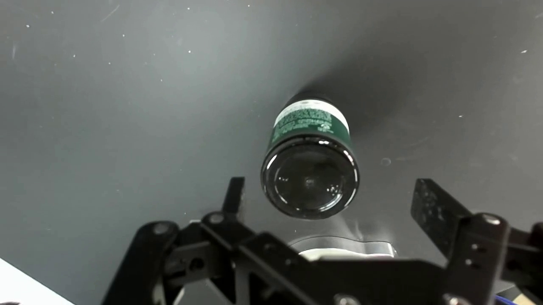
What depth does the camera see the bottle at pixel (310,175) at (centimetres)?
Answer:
19.0 centimetres
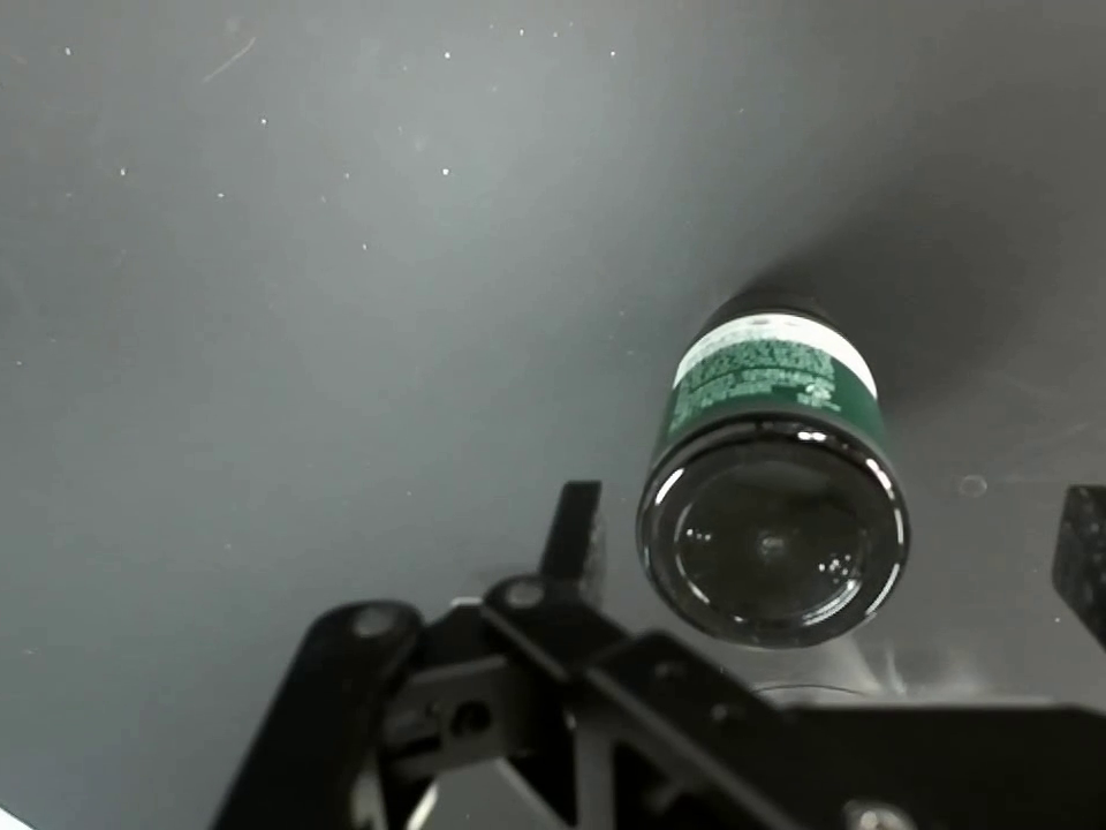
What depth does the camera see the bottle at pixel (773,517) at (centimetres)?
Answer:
18.6 centimetres
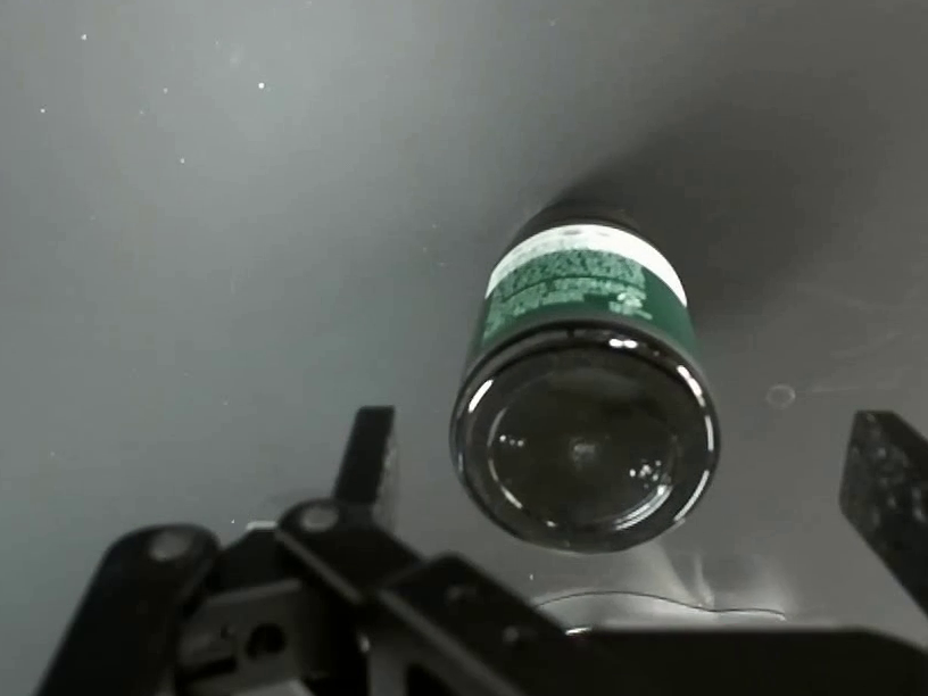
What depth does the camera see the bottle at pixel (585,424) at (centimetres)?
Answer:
18.6 centimetres
